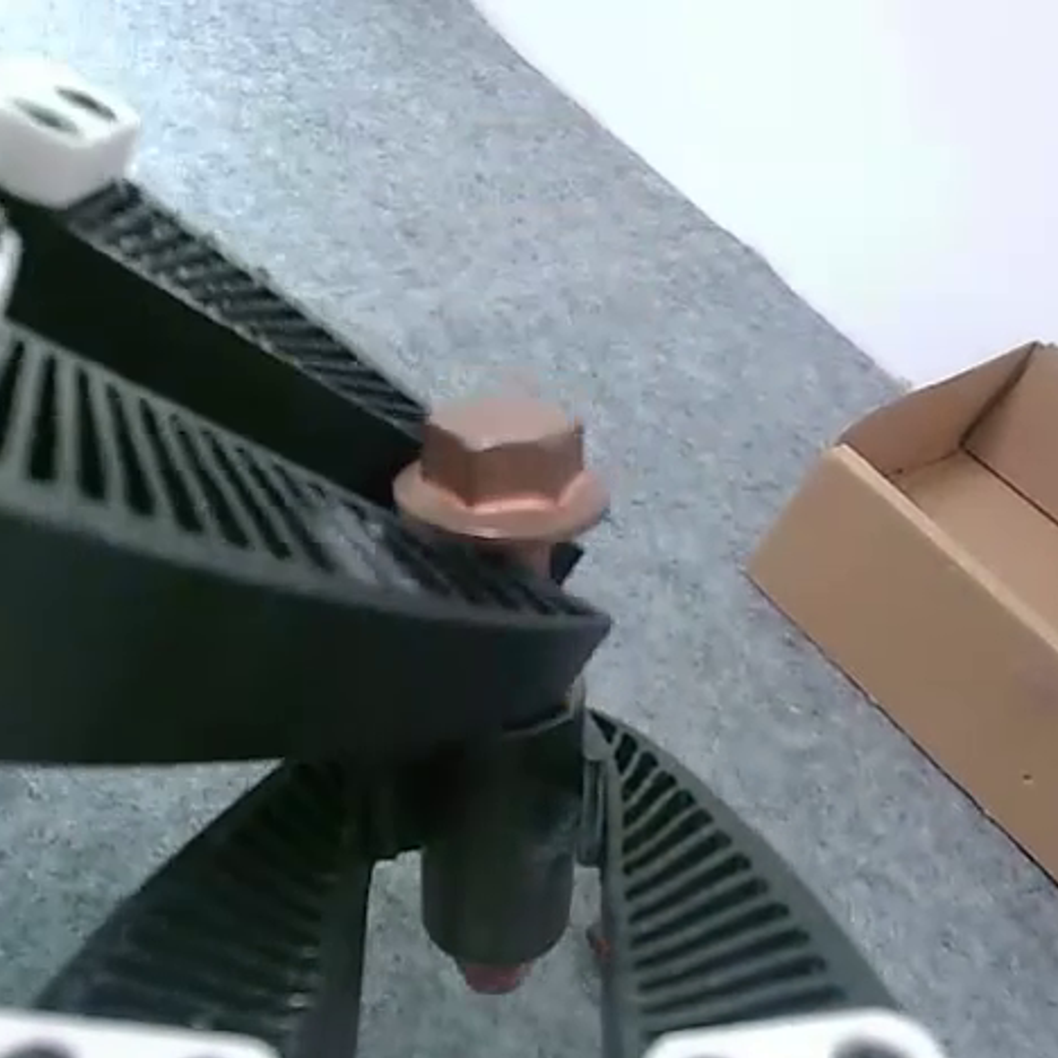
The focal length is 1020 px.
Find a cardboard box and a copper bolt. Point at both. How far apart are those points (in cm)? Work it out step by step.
Cardboard box: pixel (1013, 554), depth ≈ 45.6 cm
Copper bolt: pixel (500, 475), depth ≈ 10.0 cm
Gap across the image ≈ 20.8 cm
Depth gap = 45.6 - 10.0 = 35.6 cm
Total distance = sqrt(gap across the image^2 + depth gap^2) = sqrt(20.8^2 + 35.6^2) = 41.2 cm
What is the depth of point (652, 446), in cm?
42.0
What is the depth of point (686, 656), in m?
0.351
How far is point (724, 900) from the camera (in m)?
0.090
